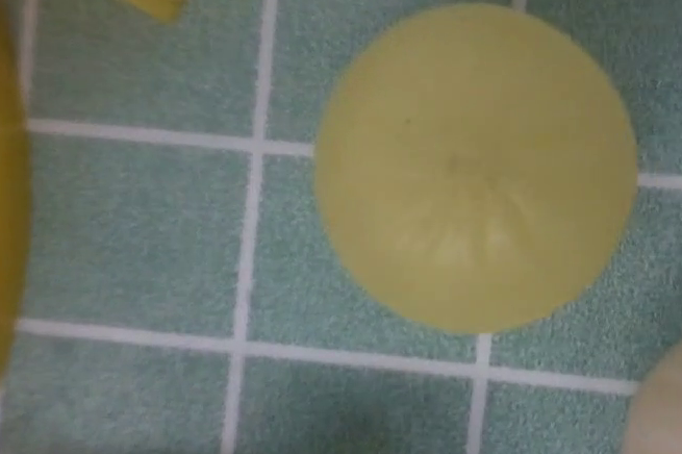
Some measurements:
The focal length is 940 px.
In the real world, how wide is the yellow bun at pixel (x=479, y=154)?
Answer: Around 5 cm, I'd say.
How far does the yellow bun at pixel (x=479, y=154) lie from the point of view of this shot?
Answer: The camera is 15 cm from the yellow bun at pixel (x=479, y=154).
